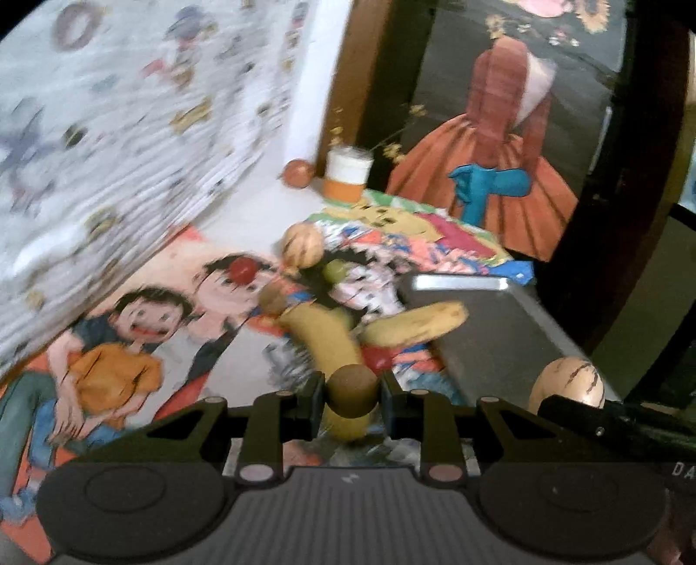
Q: What distance is the spot at pixel column 552, row 240 from the camera at?
A: 0.906 m
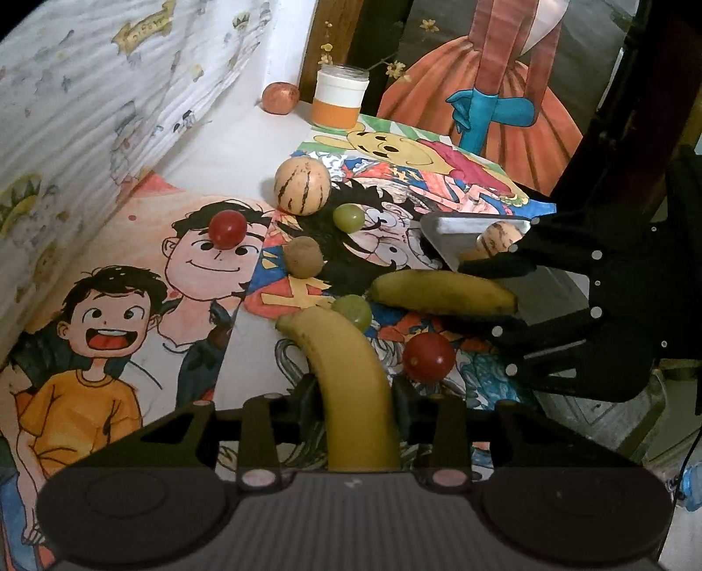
Q: What distance is the spot at pixel column 410, row 327 from the camera at?
A: 0.222 m
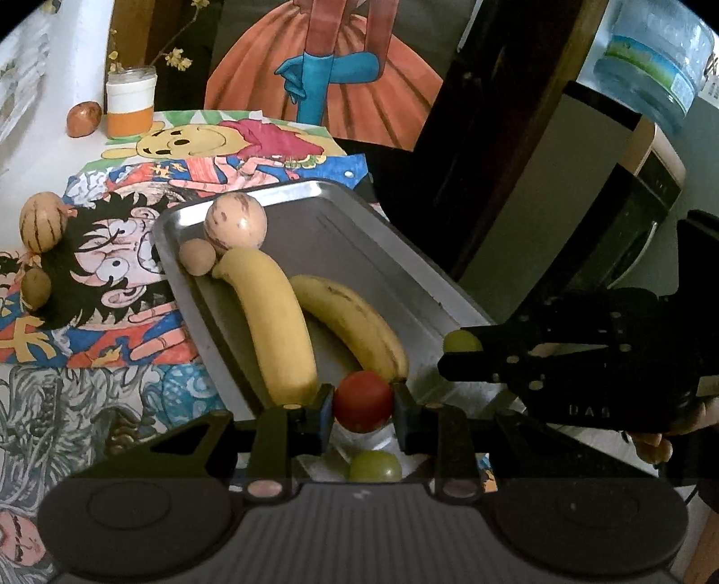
Q: What distance is the spot at pixel column 327, row 67 from the camera at?
A: 0.643 m
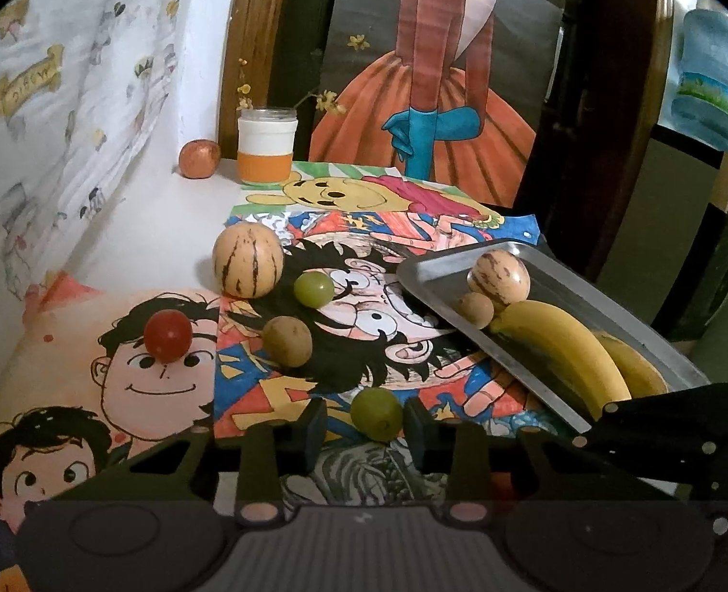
Q: What distance is the spot at pixel column 294, row 477 from the camera at?
A: 0.132 m
